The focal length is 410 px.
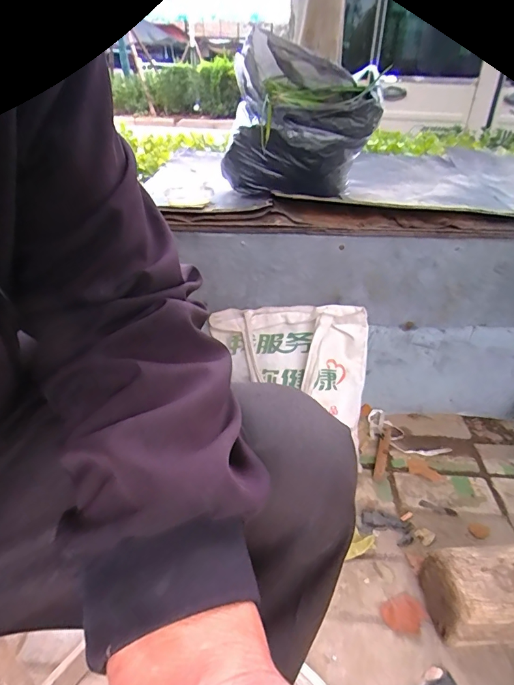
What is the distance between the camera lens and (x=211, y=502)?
0.610 ft

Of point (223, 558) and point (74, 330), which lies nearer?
point (223, 558)

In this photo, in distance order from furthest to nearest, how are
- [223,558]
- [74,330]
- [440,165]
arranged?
[440,165] > [74,330] > [223,558]

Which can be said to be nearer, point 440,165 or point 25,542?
point 25,542

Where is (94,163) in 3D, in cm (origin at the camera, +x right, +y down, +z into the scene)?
(-9.0, -9.9, 23.0)

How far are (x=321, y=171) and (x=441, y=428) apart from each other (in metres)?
0.666

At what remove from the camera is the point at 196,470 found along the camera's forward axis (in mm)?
195

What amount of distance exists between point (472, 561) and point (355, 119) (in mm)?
749

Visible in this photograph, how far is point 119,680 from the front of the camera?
167 mm

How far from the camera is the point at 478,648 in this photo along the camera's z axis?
593 mm

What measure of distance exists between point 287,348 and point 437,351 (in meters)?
0.364

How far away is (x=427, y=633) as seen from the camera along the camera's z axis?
61.0 centimetres

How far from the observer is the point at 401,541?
749 millimetres

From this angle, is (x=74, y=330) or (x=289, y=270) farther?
(x=289, y=270)

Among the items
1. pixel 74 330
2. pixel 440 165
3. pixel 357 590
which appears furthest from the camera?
pixel 440 165

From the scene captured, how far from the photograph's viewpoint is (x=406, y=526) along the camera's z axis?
768 mm

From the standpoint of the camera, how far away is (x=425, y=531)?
0.751 m

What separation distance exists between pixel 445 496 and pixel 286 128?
77.3 centimetres

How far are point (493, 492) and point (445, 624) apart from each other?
374 millimetres

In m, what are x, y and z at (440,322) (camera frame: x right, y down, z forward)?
(0.404, -0.044, 0.912)

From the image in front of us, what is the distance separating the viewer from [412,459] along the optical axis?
92.6cm

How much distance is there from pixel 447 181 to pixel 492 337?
0.452 metres

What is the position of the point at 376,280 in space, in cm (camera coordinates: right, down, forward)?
(23.9, -12.4, 82.6)
